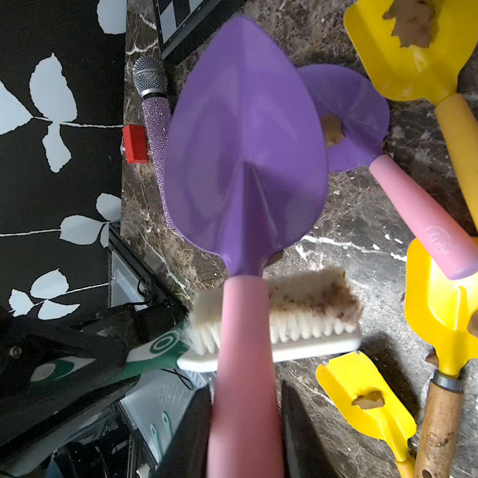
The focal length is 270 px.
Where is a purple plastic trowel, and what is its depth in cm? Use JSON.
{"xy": [345, 95], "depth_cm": 23.3}
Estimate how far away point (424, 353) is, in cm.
23.1
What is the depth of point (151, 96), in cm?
39.3
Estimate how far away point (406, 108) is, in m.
0.211
